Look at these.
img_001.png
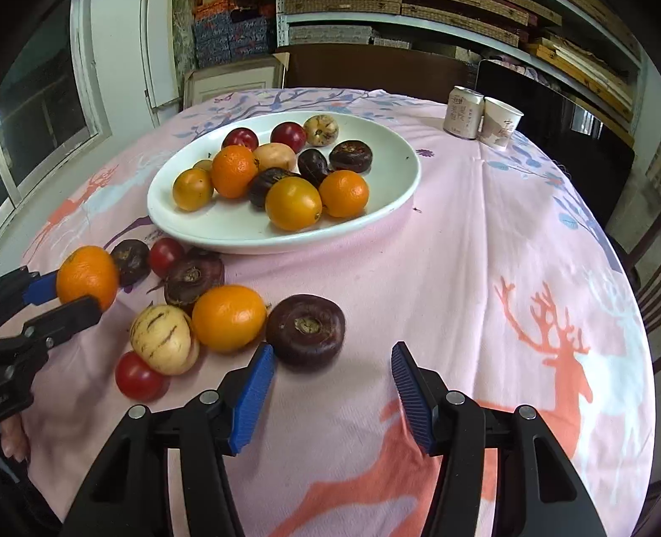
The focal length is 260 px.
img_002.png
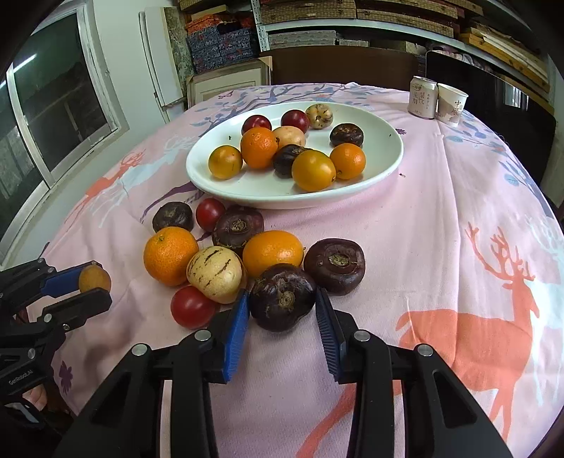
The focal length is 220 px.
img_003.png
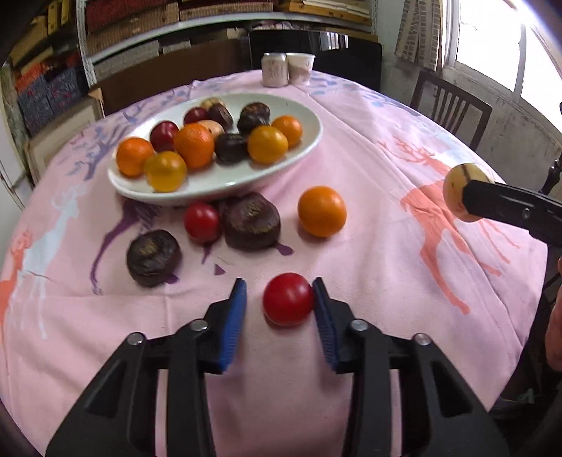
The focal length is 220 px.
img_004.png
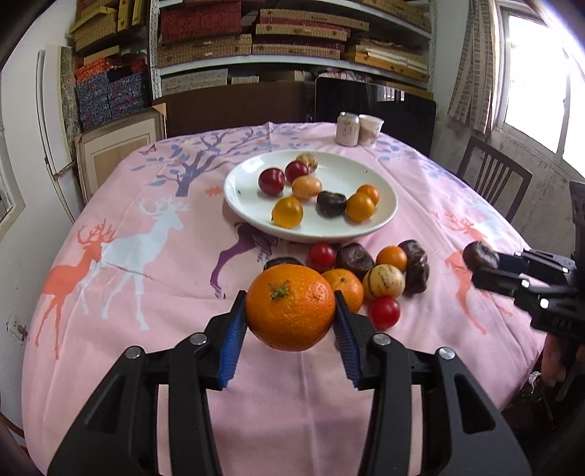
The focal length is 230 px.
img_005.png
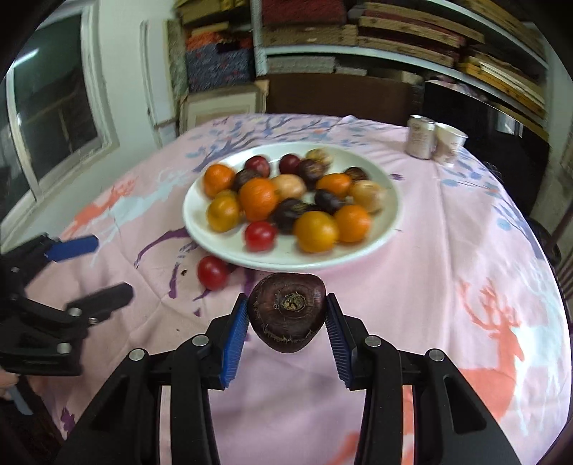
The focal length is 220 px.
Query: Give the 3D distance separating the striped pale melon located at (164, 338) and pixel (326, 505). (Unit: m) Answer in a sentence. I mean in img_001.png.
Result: The straight-line distance between the striped pale melon located at (164, 338) and pixel (326, 505) is 0.108 metres.
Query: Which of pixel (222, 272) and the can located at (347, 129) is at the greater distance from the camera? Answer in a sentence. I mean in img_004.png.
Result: Between pixel (222, 272) and the can located at (347, 129), the more distant from the lens is the can located at (347, 129).
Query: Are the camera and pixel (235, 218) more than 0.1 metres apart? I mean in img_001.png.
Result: yes
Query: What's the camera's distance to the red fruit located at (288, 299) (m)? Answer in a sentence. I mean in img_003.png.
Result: The distance from the camera to the red fruit located at (288, 299) is 0.107 metres.
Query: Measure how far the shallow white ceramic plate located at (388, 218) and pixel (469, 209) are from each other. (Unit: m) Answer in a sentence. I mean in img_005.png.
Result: The estimated distance from pixel (469, 209) to the shallow white ceramic plate located at (388, 218) is 0.184 metres.
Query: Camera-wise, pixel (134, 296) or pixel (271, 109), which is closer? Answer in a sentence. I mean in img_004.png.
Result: Of pixel (134, 296) and pixel (271, 109), the shallower in depth is pixel (134, 296).
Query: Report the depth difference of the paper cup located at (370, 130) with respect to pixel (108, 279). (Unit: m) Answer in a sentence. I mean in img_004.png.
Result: The additional distance from the camera to the paper cup located at (370, 130), beyond pixel (108, 279), is 0.344 metres.
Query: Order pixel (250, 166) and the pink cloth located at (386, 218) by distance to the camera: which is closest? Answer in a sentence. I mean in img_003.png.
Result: Out of pixel (250, 166) and the pink cloth located at (386, 218), closest to the camera is the pink cloth located at (386, 218).
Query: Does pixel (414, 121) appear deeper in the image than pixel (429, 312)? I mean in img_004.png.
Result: yes
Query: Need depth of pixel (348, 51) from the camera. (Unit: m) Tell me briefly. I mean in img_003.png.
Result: The photo places pixel (348, 51) at a depth of 0.995 metres.
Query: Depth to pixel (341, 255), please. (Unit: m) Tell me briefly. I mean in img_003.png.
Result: The distance from the camera to pixel (341, 255) is 0.150 metres.
